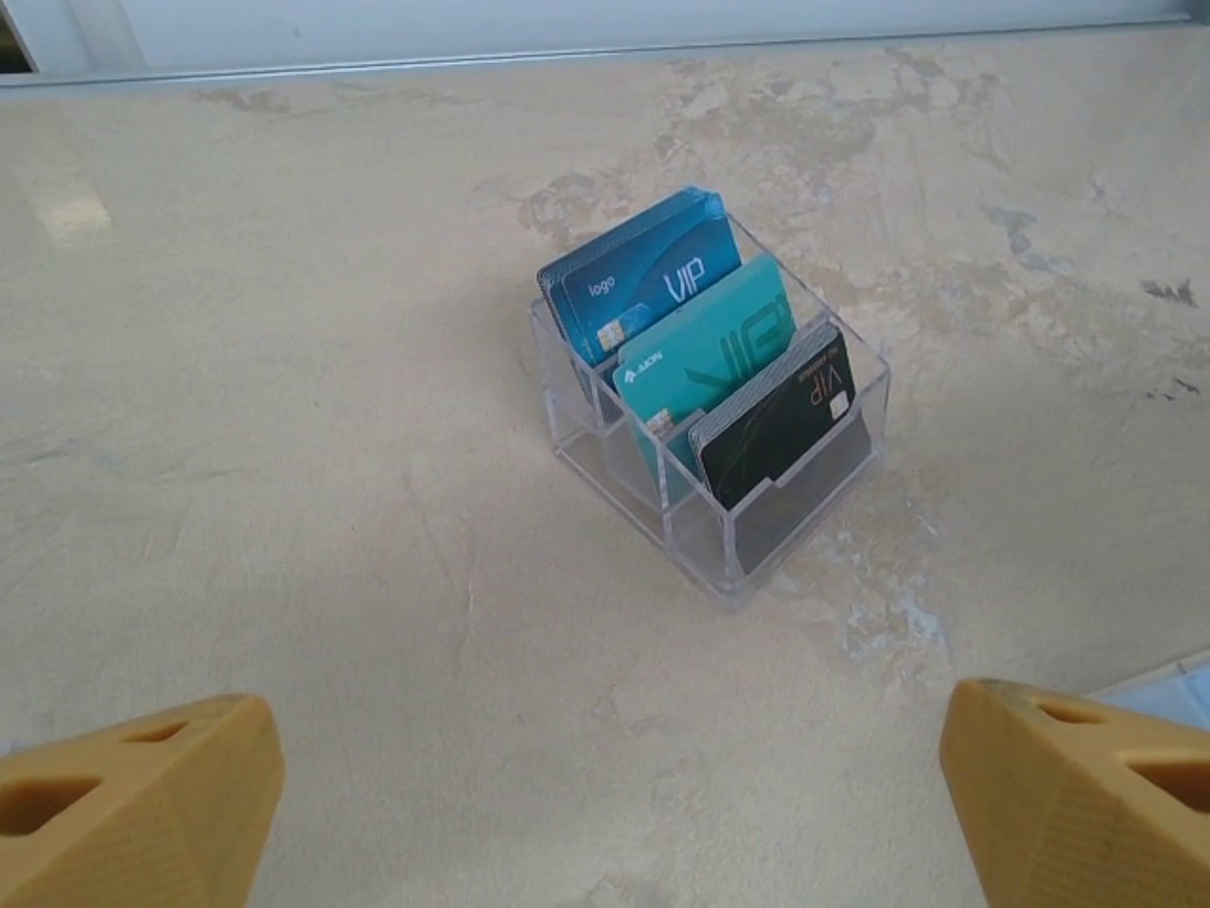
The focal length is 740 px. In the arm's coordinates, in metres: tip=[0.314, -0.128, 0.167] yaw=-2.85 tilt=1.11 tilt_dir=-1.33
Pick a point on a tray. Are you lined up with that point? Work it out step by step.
Tray: at (766, 553)
Spot straight below the gripper: (540, 879)
Gap right in the image ≈ 0.076 m
Gap up in the image ≈ 0.104 m
Image right, in the arm's axes = (cos(yaw), sin(yaw)) = (cos(-2.85), sin(-2.85)) = (-0.958, -0.287)
Image up, in the arm's axes = (-sin(yaw), cos(yaw)) = (0.287, -0.958)
Move = gap right · image right + gap up · image up = 0.076 · (-0.958, -0.287) + 0.104 · (0.287, -0.958) = (-0.043, -0.121) m
Target = tip + move = (0.314, -0.128) + (-0.043, -0.121) = (0.271, -0.249) m
Distance to move = √((-0.043)² + (-0.121)²) = 0.128 m
Lined up (within 0.02 m)? 0.128 ≥ 0.02, so no
